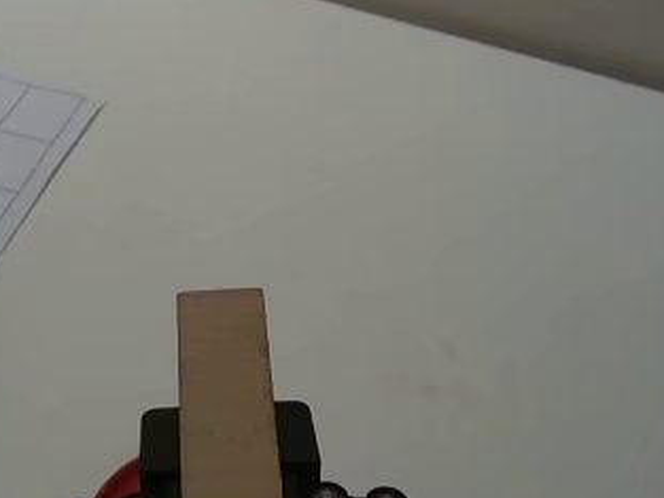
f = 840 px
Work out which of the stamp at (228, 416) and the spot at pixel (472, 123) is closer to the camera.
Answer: The stamp at (228, 416), I think.
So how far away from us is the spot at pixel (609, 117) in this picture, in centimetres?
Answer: Approximately 36.4 centimetres.
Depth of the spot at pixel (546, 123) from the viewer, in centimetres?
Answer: 35.9 centimetres or so.
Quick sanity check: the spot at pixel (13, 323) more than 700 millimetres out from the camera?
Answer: No.
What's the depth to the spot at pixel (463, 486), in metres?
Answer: Estimated at 0.274 metres.
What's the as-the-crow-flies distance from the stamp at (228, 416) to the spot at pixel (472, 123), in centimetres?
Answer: My estimate is 22.7 centimetres.
